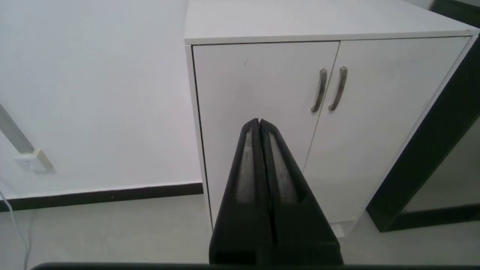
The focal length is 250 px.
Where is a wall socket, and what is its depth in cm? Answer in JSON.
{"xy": [34, 161], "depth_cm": 69.8}
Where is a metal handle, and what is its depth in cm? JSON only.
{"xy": [343, 71], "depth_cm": 37.0}
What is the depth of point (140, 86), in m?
0.61
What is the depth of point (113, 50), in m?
0.55
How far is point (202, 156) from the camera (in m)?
0.44
